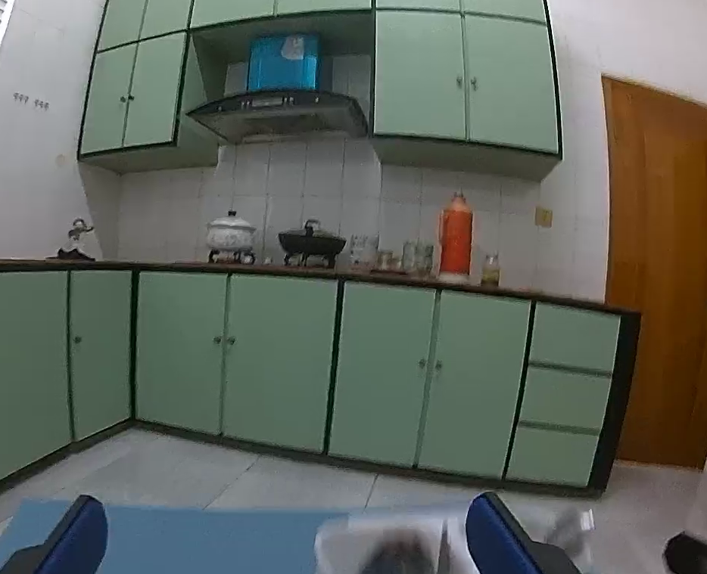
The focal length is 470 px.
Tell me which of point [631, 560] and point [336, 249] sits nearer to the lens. Closer: point [631, 560]
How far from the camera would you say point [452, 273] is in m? 1.7 m from the camera.
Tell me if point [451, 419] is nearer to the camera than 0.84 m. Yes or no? No
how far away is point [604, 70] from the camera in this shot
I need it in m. The camera is 2.1 m from point [604, 70].
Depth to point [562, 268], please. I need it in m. Maybe 2.1 m.
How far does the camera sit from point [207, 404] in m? Point [207, 404] sits about 1.9 m away.
